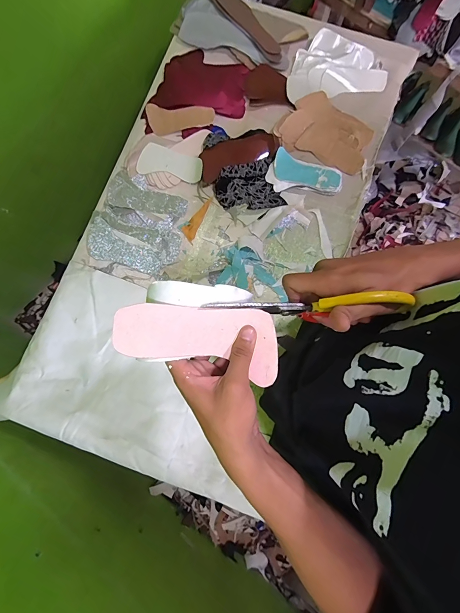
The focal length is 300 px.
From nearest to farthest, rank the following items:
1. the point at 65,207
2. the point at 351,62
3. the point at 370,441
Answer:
the point at 370,441 < the point at 351,62 < the point at 65,207

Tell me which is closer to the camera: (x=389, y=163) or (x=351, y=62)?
(x=351, y=62)

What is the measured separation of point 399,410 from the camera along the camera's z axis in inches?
9.75

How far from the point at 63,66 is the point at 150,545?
144.0cm

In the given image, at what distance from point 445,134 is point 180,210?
1.347 meters

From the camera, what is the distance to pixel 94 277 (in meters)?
0.687

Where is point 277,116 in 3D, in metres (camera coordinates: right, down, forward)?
(0.121, -0.482, 0.765)

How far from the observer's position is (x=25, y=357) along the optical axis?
65.4cm

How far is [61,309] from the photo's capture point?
26.55 inches

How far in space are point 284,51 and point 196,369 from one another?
0.890m

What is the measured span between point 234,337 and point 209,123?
66.2 centimetres

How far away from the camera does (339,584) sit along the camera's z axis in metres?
0.278

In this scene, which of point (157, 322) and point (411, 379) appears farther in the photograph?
point (157, 322)

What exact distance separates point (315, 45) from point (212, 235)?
0.561 metres

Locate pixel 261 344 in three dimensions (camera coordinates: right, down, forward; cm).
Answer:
(3.1, 3.8, 30.1)

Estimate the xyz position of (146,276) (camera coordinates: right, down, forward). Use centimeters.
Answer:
(-19.5, -7.0, 70.6)

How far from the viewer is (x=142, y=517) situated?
38.41 inches

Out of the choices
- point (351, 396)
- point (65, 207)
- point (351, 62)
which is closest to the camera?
point (351, 396)

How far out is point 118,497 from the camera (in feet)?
3.138

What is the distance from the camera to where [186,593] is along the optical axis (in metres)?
0.866

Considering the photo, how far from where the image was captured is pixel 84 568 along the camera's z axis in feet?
2.261

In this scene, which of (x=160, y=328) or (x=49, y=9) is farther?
(x=49, y=9)

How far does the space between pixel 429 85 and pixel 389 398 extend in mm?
1639
